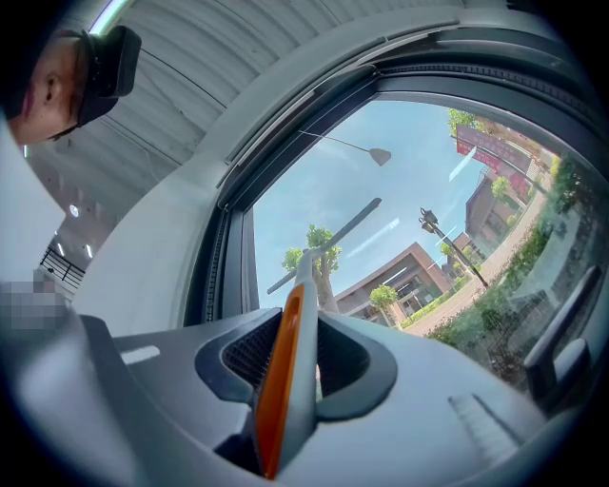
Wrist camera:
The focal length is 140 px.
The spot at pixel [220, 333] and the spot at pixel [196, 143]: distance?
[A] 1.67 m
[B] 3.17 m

A

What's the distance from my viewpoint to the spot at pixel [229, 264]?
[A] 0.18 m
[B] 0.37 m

B

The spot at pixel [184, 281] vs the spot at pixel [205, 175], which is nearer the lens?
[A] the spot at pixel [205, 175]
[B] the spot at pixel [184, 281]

B

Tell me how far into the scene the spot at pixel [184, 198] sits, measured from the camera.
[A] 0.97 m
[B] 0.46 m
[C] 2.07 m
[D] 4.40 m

B

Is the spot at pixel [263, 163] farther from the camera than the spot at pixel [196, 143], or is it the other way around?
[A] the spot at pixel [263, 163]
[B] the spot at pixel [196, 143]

B

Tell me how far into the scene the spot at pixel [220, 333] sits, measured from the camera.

0.06 m.

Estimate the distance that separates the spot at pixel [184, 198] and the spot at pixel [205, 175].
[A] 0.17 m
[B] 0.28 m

B

